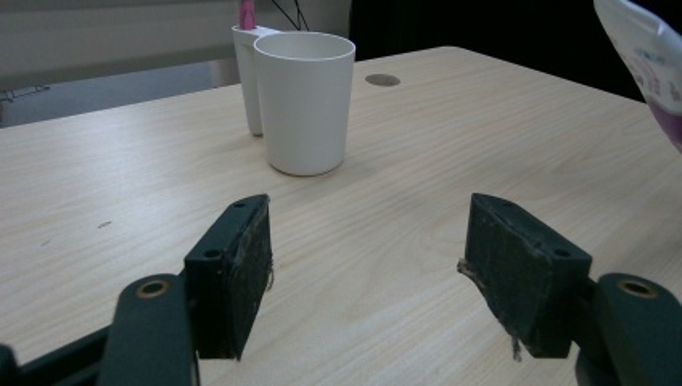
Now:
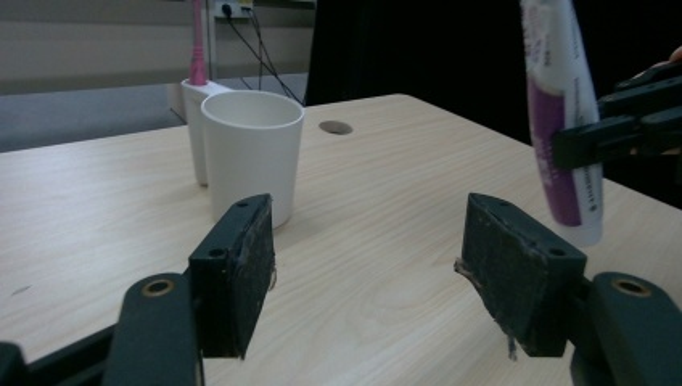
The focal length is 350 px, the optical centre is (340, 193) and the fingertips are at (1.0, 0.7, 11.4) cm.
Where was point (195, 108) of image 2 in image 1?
[246, 53]
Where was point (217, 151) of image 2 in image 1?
[272, 89]
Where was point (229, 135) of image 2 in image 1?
[282, 69]
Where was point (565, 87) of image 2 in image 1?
out of view
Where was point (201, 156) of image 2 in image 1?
[254, 105]
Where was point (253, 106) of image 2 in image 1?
[304, 44]
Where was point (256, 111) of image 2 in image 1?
[307, 48]
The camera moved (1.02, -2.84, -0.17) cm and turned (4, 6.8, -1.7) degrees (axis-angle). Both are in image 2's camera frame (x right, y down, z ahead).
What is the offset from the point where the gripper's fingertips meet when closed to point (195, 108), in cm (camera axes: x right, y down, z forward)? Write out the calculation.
In image 1: (246, 53)
Lens distortion: small
With the camera's turn undone = (246, 53) rotated by (-4, -6.8, 1.7) degrees = (207, 72)
Shift in y = 72 − 108 = -36 px
Pixels from centre = 72 − 193 = -121 px
Depth = (focal length × move down − pixels from centre × move ahead) ÷ shift = (350 × (-2.84) − (-121) × (-0.17)) ÷ (-36) = (-994 − 20.57) ÷ (-36) = -1014.57 ÷ (-36) = 28.2 cm
Right of the camera = (x − centre x) × depth ÷ focal length = (195 − 340) × 28.2 ÷ 350 = -11.7 cm
Down from the camera = (y − centre y) × depth ÷ focal length = (108 − 193) × 28.2 ÷ 350 = -6.8 cm
Offset = (right, down, depth) − fingertips = (-11.7, -6.8, 28.2) − (1.0, 0.7, 11.4) = (-12.7, -7.5, 16.8) cm
Would the fingertips close on that exact spot? no
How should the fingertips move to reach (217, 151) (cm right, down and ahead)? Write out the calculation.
In image 1: (272, 89)
Lens distortion: small
With the camera's turn undone = (272, 89) rotated by (-4, -6.8, 1.7) degrees = (232, 110)
Shift in y = 110 − 151 = -41 px
Pixels from centre = 110 − 193 = -83 px
Depth = (focal length × move down − pixels from centre × move ahead) ÷ shift = (350 × (-2.84) − (-83) × (-0.17)) ÷ (-41) = (-994 − 14.11) ÷ (-41) = -1008.11 ÷ (-41) = 24.6 cm
Right of the camera = (x − centre x) × depth ÷ focal length = (217 − 340) × 24.6 ÷ 350 = -8.6 cm
Down from the camera = (y − centre y) × depth ÷ focal length = (151 − 193) × 24.6 ÷ 350 = -3.0 cm
Offset = (right, down, depth) − fingertips = (-8.6, -3.0, 24.6) − (1.0, 0.7, 11.4) = (-9.6, -3.7, 13.2) cm
Would the fingertips close on that exact spot? no
